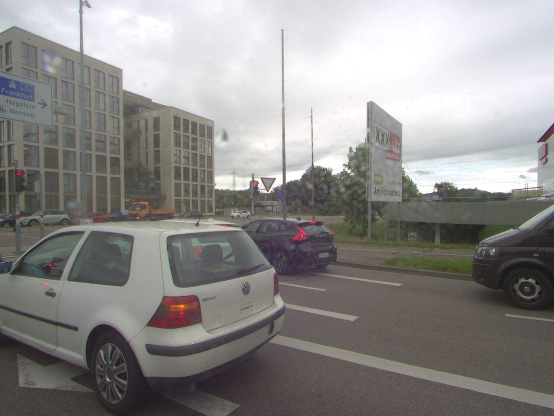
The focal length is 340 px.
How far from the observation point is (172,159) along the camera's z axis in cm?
7442

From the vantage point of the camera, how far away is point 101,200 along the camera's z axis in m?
60.0

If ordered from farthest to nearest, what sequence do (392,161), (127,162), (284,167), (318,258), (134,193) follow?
(127,162) → (134,193) → (284,167) → (392,161) → (318,258)

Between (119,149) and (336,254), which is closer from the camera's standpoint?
(336,254)

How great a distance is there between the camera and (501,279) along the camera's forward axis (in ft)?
18.9

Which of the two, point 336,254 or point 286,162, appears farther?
point 286,162

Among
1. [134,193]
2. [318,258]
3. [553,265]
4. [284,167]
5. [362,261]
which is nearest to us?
[553,265]

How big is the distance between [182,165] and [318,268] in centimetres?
7154

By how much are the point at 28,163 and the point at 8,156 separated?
2.57 m

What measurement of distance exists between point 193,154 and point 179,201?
38.5 feet

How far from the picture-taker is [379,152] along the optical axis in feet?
51.8

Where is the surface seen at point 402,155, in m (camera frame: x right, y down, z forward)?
(7.02, -2.80, 18.97)

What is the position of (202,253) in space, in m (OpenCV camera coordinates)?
(-0.70, 0.41, 3.21)

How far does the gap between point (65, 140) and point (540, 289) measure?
6351cm

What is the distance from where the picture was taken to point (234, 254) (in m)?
3.71

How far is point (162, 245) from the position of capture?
2.71 metres

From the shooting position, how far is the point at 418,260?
31.8 ft

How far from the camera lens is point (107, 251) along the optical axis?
3169 mm

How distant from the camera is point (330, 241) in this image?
29.6 ft

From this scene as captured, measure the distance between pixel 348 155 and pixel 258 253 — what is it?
30.3 meters

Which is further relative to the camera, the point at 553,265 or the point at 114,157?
the point at 114,157

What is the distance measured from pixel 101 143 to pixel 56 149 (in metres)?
7.83

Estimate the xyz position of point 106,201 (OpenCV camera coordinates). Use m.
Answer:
(-30.31, -1.00, 60.97)
